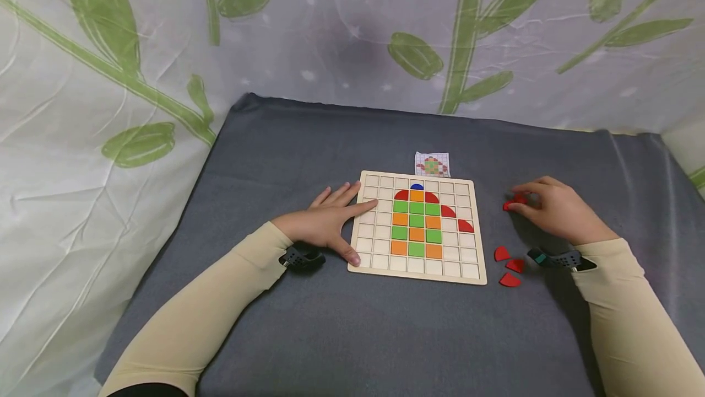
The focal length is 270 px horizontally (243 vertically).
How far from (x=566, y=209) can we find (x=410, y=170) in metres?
0.27

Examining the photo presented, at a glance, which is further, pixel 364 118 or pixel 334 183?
pixel 364 118

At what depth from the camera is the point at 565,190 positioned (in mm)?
420

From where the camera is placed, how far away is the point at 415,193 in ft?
1.67

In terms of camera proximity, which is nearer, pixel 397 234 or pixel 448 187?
pixel 397 234

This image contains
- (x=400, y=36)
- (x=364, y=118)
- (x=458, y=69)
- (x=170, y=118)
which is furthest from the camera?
(x=364, y=118)

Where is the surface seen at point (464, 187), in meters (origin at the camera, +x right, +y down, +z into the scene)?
(0.203, -0.024, 0.526)

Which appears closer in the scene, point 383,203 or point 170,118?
point 170,118

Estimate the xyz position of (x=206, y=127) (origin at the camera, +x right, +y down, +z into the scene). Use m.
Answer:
(-0.295, -0.152, 0.508)

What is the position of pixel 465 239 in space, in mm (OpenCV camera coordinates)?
(181, 78, 466)

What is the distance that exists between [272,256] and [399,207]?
0.24 meters

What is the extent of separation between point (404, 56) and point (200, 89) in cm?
37.6

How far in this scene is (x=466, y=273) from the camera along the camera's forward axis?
432 mm

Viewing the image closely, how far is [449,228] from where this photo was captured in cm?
47.5

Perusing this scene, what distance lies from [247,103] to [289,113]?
106mm

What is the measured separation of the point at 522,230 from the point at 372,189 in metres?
0.28

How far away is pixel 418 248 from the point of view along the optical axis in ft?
1.48

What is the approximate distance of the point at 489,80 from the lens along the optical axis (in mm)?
516

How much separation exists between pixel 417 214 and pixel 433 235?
0.05m

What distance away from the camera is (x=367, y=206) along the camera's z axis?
0.49 meters

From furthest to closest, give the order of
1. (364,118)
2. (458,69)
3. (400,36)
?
(364,118) > (458,69) > (400,36)

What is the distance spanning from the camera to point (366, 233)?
46.6 cm

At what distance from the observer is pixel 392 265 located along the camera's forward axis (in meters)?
0.44
